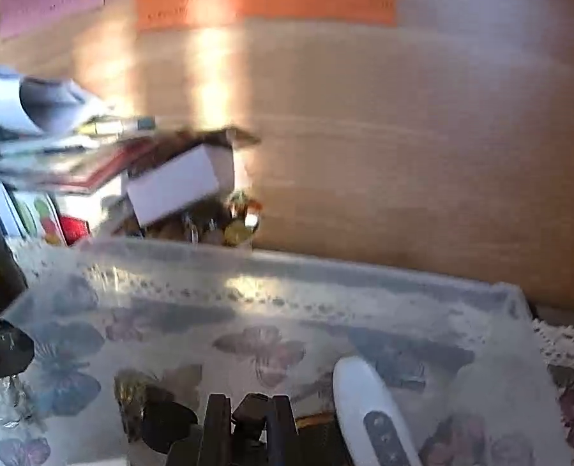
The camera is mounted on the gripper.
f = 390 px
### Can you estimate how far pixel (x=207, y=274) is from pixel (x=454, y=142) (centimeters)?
Best guess: 20.7 cm.

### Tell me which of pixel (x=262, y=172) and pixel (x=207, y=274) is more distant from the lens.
Looks like pixel (x=262, y=172).

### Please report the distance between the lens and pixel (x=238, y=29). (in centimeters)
It's 27.8 cm away.

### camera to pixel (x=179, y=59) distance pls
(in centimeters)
Its depth is about 30.0 cm.

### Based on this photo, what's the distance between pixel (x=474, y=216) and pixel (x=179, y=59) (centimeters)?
The distance is about 26.9 cm.

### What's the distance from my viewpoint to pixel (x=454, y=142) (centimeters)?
The camera is 27.7 cm from pixel (x=454, y=142).

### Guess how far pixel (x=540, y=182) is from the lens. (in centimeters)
Maybe 26.6 cm.

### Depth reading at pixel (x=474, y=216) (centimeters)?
That's 29.6 cm.

